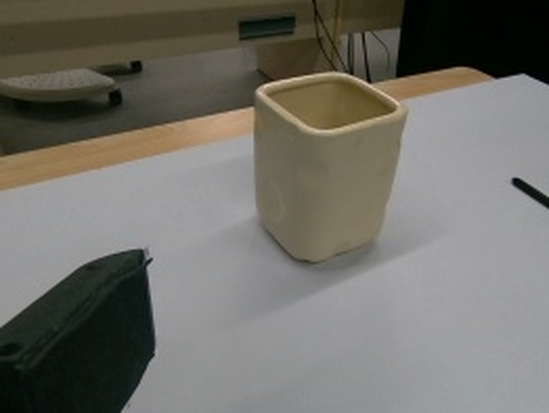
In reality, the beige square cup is 3.8 inches wide.
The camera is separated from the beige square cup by 11.4 inches.
